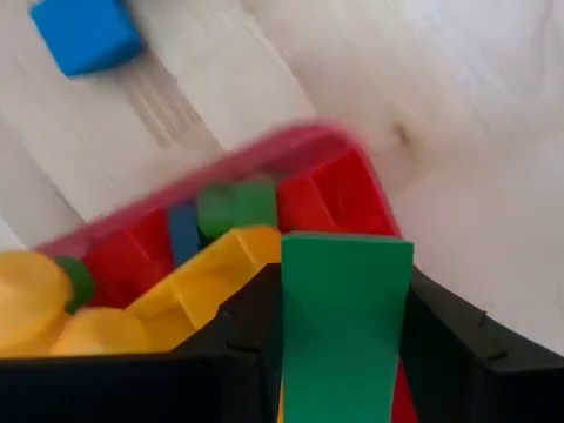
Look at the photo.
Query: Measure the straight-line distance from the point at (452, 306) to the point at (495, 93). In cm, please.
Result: 11.0 centimetres
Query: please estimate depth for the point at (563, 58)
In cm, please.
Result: 13.6 centimetres
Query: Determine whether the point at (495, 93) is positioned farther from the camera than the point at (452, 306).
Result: yes
